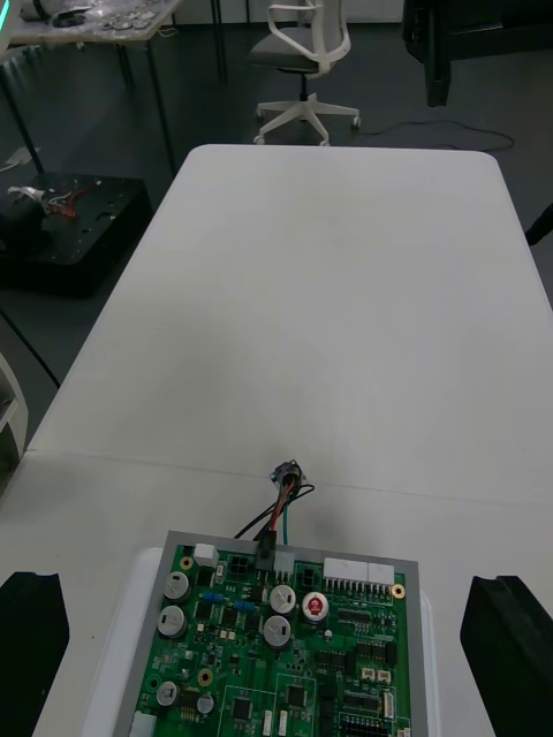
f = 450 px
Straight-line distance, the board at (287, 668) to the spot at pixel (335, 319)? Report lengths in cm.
Looks like 51.2 cm.

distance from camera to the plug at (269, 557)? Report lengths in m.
Roughly 0.332 m from the viewpoint.

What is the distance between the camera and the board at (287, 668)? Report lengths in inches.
I'd say 11.7 in.

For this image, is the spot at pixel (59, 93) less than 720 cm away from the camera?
Yes

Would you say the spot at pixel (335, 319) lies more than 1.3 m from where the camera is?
No

